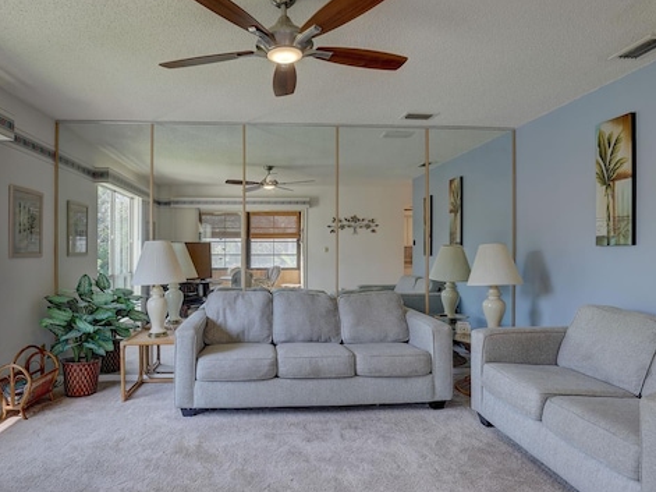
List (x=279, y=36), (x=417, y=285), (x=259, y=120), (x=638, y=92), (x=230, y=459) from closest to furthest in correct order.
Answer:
(x=279, y=36)
(x=230, y=459)
(x=638, y=92)
(x=259, y=120)
(x=417, y=285)

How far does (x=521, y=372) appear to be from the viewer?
8.59 ft

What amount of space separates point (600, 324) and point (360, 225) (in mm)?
4020

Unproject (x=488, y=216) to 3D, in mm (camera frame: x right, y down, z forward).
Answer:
(1662, -306, 4557)

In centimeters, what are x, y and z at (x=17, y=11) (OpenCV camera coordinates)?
(-158, -119, 193)

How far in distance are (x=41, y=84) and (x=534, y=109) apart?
4.00 metres

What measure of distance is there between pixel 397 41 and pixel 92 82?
7.05ft

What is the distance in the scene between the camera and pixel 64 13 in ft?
6.47

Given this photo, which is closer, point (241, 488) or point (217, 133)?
point (241, 488)

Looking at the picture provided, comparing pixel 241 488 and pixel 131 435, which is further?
pixel 131 435

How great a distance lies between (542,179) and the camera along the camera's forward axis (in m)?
3.99

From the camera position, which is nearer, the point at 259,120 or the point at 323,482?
the point at 323,482

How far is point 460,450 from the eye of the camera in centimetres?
255

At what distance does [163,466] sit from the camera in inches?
86.2

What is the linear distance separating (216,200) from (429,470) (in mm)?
4601

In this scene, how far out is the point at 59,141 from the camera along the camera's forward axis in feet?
11.9

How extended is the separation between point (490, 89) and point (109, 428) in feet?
12.1

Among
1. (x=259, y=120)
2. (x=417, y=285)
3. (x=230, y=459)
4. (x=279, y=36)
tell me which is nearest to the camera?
(x=279, y=36)

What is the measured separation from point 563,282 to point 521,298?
23.3 inches

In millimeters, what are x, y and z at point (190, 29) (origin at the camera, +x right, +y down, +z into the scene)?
(-765, -1188, 2199)

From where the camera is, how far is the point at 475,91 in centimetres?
333

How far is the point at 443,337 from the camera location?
3.18 m

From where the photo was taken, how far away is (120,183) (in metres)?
4.42
